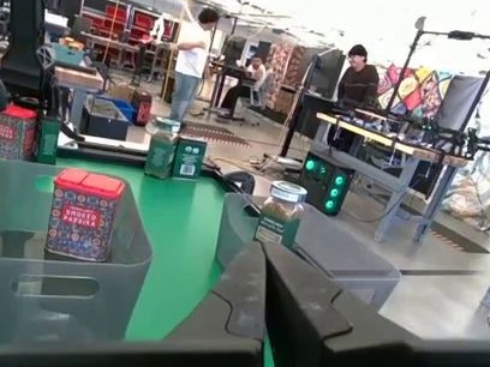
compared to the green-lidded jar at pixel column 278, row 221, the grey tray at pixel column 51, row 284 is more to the left in this shot.
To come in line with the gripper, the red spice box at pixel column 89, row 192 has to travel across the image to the right.
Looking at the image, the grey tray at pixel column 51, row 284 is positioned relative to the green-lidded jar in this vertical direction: down.
